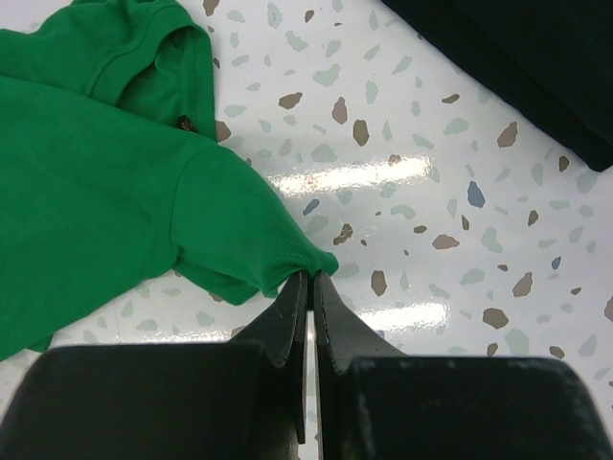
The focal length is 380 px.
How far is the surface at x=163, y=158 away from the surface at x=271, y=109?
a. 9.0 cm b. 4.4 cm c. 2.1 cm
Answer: a
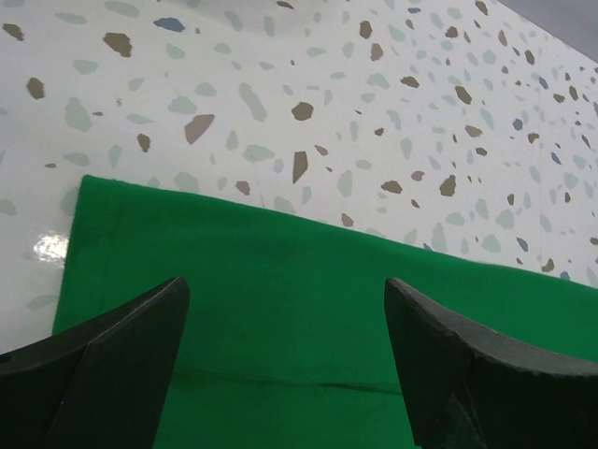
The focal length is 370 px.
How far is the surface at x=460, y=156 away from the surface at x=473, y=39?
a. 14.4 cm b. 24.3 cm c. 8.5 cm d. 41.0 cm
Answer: a
